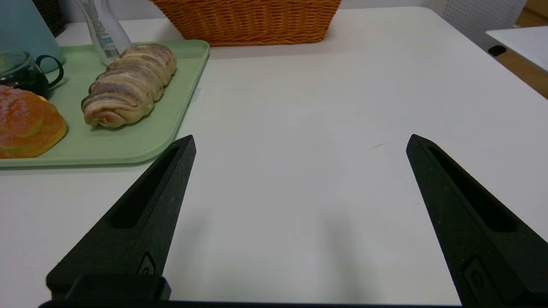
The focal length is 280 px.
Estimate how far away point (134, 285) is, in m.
0.061
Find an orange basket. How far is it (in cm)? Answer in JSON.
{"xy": [248, 19], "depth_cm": 42.2}
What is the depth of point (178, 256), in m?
0.186
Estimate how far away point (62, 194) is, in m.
0.227
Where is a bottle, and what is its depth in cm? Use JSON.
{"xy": [103, 31], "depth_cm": 37.1}
